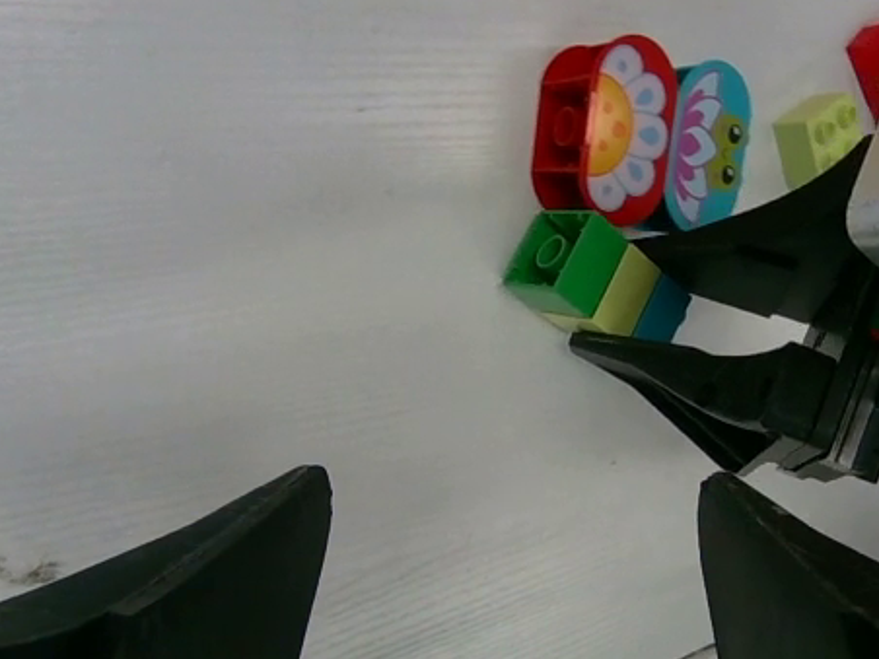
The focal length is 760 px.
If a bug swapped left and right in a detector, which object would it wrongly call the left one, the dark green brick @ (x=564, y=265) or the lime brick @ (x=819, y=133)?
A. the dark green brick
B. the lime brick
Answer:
B
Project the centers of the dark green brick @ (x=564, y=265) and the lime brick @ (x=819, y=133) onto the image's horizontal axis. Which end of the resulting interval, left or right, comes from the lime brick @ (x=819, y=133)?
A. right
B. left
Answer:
A
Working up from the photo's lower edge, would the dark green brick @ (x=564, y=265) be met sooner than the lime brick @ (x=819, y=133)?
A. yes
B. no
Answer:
A
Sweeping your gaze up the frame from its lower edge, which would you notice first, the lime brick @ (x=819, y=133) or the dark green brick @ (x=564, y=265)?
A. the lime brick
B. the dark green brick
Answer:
B
